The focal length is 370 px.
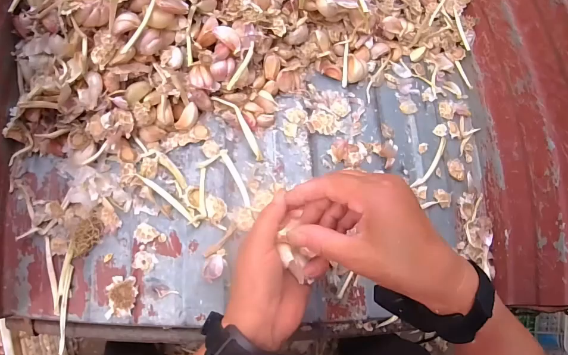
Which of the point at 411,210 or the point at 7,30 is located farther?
the point at 7,30

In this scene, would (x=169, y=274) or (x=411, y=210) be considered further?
(x=169, y=274)

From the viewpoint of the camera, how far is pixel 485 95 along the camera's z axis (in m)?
0.457

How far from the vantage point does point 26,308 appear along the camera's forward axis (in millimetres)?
282

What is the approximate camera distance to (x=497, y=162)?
1.415 ft

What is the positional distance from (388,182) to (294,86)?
0.744 ft

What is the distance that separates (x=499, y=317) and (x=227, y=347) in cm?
21.2

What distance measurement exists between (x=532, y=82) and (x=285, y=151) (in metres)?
0.326

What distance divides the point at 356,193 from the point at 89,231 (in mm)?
243

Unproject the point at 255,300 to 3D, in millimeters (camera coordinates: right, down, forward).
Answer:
(-20, 89, 254)

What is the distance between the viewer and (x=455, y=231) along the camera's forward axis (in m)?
0.424

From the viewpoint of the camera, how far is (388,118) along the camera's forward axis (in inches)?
18.05

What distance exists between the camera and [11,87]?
304mm

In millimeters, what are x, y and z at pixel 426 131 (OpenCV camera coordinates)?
(188, -64, 457)

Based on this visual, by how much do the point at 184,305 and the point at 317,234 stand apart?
0.159m

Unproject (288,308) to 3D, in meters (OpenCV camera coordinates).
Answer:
(0.005, 0.100, 0.269)

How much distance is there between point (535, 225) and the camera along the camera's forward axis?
35.8 cm

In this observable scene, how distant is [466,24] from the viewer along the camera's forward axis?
1.551ft

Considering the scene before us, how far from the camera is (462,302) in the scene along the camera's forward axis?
0.714 feet

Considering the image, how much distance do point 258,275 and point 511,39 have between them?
440 millimetres
